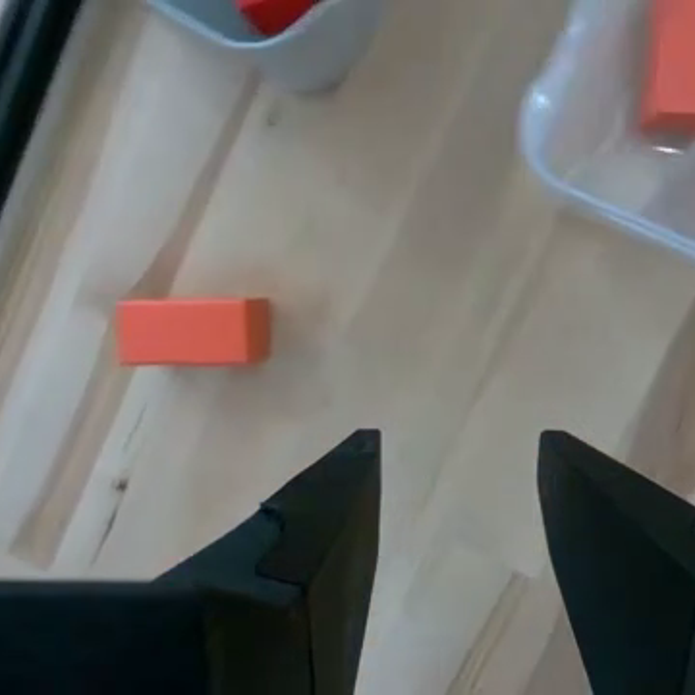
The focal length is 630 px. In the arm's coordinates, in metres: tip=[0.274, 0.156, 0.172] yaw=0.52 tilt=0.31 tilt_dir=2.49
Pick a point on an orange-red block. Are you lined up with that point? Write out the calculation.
Orange-red block: pixel (192, 331)
Where the gripper would land: (486, 368)
Offset right in the picture ≈ -0.127 m
Offset up in the picture ≈ 0.019 m
Picture right, in the arm's axes = (cos(yaw), sin(yaw)) = (cos(0.52), sin(0.52)) = (0.868, 0.497)
Picture up, in the arm's axes = (-sin(yaw), cos(yaw)) = (-0.497, 0.868)
Move = offset right · picture right + offset up · picture up = -0.127 · (0.868, 0.497) + 0.019 · (-0.497, 0.868) = (-0.120, -0.047) m
Target = tip + move = (0.274, 0.156) + (-0.120, -0.047) = (0.154, 0.109) m
Length of the move = √((-0.120)² + (-0.047)²) = 0.129 m
Lined up (within 0.02 m)? 0.129 ≥ 0.02, so no
